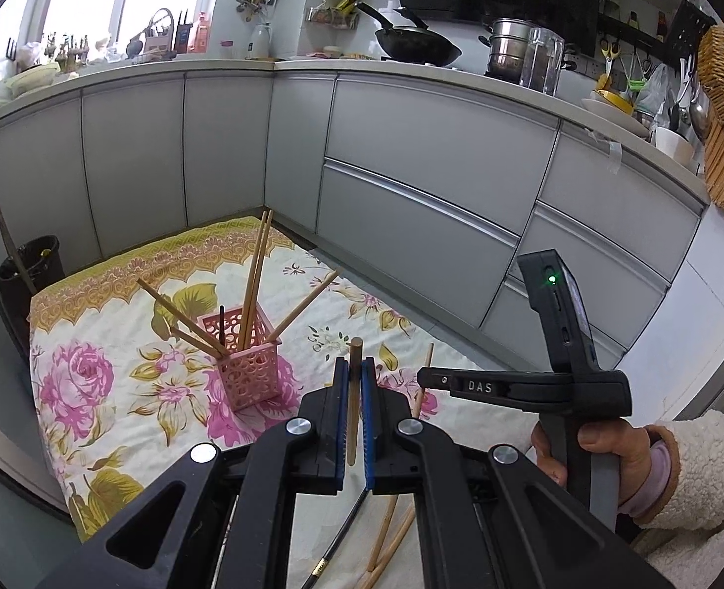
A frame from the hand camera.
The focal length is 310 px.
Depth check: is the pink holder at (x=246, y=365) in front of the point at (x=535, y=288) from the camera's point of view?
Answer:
no
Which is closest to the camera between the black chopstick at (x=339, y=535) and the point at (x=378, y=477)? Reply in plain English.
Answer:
Looks like the point at (x=378, y=477).
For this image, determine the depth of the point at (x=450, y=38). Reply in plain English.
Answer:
I'd say 38.2 in.
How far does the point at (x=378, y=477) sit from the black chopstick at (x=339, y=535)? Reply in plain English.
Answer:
Just about 10.0 in.
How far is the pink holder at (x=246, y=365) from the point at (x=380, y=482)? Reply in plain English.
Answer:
That's roughly 10.5 in.
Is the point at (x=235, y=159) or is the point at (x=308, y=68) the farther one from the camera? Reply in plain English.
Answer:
The point at (x=235, y=159).
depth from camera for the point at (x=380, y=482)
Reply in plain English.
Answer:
2.7 in or so.
